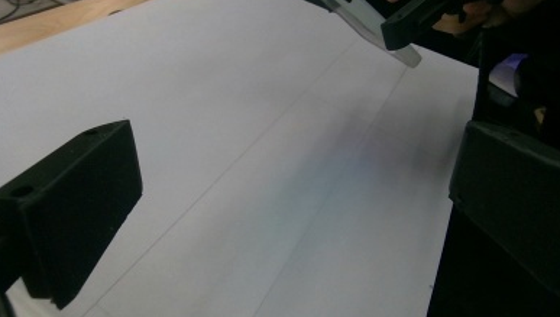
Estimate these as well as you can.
Which is nearer to the camera, would you say: the surface at (9, 158) or the surface at (291, 68)? Answer in a sentence. Between the surface at (291, 68) and the surface at (9, 158), the nearer to the camera turns out to be the surface at (9, 158).
What distance separates the surface at (129, 310) from the camera? Answer in a sentence. Measured from the camera, the surface at (129, 310) is 206 mm away.
Okay, the surface at (550, 184) versus the surface at (217, 100): which one's closer to the camera? Answer in a sentence. From the camera's viewpoint, the closer of the surface at (550, 184) and the surface at (217, 100) is the surface at (550, 184).
I'd like to know the distance between the surface at (9, 158) and the surface at (217, 100). Answer in a sentence. The surface at (9, 158) and the surface at (217, 100) sit about 199 mm from each other.
i need the depth for the surface at (391, 148)
Answer in a sentence. The estimated depth of the surface at (391, 148) from the camera is 355 mm.
Can you tell how far the surface at (323, 113) is from the camera? Answer in a sentence. Looking through the camera, the surface at (323, 113) is about 375 mm away.
